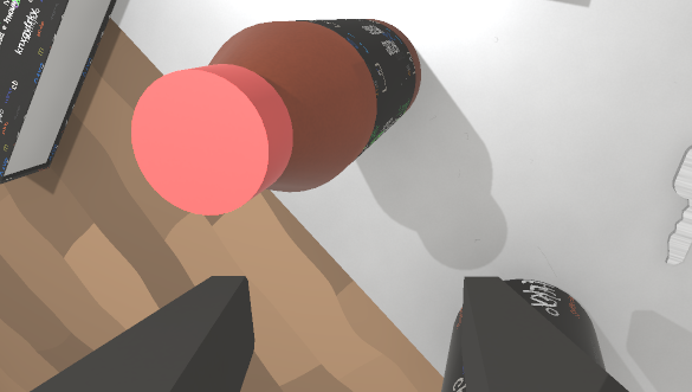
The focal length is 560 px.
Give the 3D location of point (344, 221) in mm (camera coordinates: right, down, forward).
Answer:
(0, 12, 269)

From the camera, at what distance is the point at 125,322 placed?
32.8cm

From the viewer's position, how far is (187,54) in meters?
0.266

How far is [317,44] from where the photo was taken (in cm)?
14.2

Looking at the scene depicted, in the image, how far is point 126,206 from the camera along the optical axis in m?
0.304

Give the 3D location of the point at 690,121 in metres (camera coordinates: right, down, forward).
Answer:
(0.139, -0.030, 0.213)

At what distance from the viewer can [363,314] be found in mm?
285

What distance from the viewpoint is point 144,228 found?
0.305 meters

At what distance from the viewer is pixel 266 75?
0.417 feet

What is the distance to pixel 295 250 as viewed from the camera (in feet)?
0.932

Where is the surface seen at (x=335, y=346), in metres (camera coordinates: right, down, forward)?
(-0.005, 0.077, 0.295)

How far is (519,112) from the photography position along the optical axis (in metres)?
0.231
